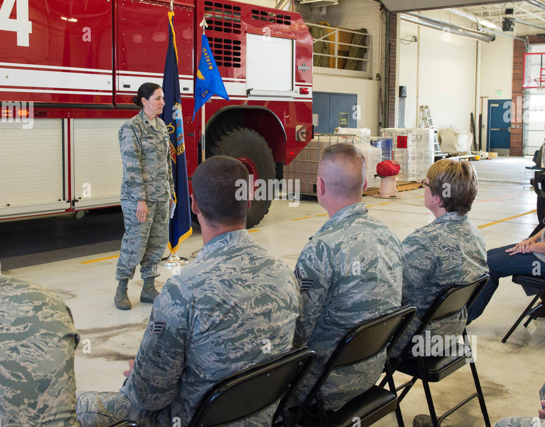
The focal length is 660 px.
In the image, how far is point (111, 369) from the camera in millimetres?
4253

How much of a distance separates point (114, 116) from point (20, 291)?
5796mm

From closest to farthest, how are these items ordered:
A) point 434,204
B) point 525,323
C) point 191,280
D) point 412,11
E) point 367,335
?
point 191,280
point 367,335
point 434,204
point 525,323
point 412,11

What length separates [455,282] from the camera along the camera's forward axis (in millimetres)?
3386

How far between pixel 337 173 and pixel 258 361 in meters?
1.07

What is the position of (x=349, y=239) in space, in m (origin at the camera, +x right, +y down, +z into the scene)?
(0.32, 0.11, 2.71)

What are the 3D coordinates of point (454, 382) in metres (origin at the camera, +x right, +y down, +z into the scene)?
(1.17, 1.09, 4.20)

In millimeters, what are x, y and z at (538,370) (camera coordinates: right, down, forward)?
(1780, 1053, 4388)

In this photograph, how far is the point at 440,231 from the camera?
3395 mm

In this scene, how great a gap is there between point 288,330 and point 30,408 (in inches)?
35.7

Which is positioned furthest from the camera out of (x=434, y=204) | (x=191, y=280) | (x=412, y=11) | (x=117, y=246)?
(x=412, y=11)

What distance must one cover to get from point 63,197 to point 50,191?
0.18m

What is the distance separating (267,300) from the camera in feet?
7.18

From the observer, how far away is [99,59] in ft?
23.3

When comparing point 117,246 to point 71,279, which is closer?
point 71,279

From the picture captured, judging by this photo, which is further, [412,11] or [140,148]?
[412,11]

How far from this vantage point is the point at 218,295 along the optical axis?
2086 millimetres

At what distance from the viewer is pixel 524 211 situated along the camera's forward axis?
464 inches

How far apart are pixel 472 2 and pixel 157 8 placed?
1248 cm

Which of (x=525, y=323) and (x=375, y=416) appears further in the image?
(x=525, y=323)

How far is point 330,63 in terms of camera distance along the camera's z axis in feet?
61.1

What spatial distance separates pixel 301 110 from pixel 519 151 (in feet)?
67.0

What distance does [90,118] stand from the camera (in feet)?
23.6
